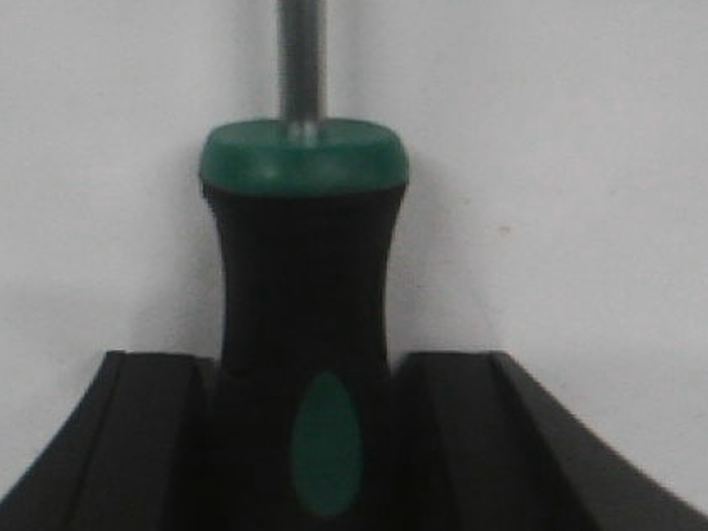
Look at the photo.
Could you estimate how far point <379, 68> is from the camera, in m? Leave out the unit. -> 0.112
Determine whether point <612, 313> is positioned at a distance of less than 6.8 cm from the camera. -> No
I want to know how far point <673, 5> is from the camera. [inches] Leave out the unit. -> 4.5
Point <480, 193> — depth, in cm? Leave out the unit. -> 12.0
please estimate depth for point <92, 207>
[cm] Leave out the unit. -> 11.6
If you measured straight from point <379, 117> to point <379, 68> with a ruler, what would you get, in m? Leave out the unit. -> 0.007
